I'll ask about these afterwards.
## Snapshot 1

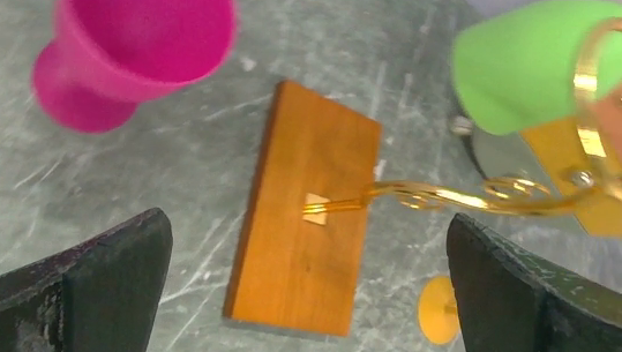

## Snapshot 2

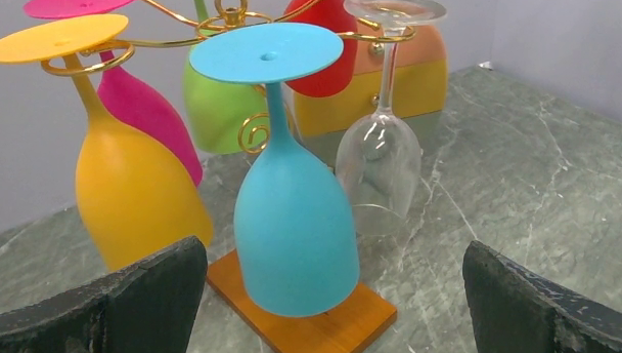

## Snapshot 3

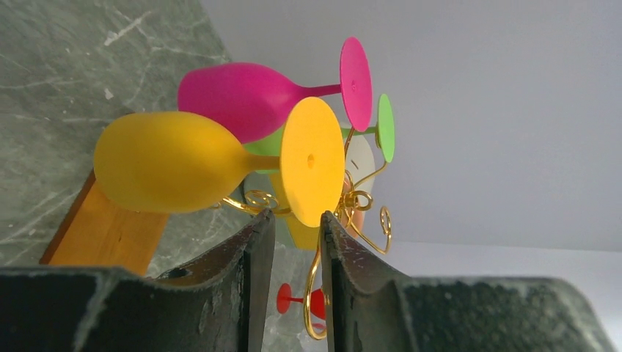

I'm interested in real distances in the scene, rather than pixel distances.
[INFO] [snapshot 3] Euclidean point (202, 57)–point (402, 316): 63 cm.
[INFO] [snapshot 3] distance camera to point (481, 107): 60 cm.
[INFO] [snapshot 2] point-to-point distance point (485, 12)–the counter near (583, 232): 60 cm.
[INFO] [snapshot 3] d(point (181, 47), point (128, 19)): 10 cm.
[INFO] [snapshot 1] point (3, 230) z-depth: 34 cm.
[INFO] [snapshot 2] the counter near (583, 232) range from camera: 55 cm.
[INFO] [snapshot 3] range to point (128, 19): 45 cm.
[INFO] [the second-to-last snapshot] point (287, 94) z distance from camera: 62 cm.
